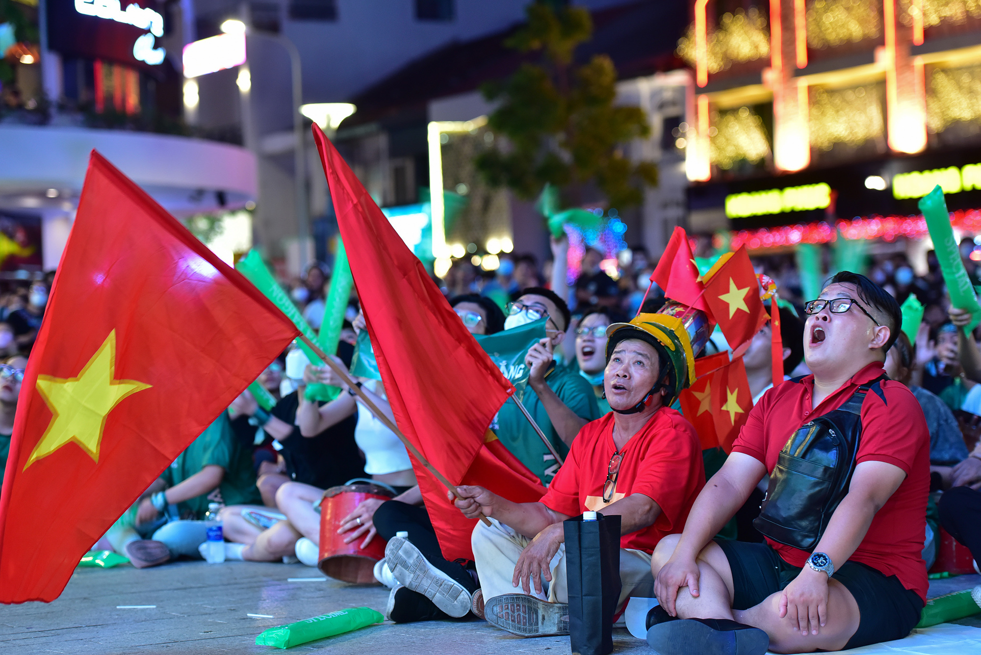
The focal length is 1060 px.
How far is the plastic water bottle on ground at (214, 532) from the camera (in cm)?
671.9
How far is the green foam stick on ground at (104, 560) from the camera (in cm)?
668.4
